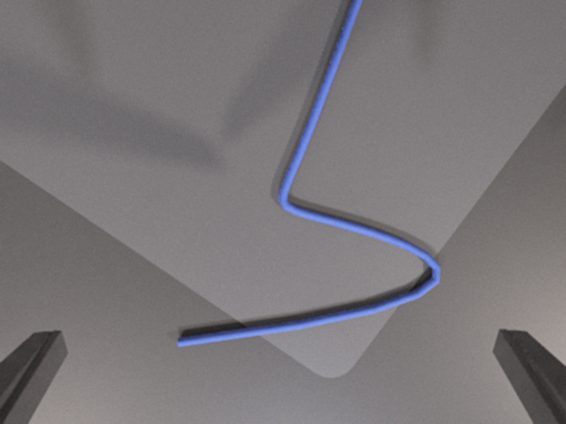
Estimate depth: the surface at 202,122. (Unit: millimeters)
155 mm
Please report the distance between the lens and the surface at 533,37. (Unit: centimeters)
15.7 cm
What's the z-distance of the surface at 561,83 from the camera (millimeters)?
159 mm
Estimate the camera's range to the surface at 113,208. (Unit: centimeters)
15.7 cm
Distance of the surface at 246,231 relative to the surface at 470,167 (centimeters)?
8.4 cm
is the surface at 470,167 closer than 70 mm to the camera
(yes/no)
no
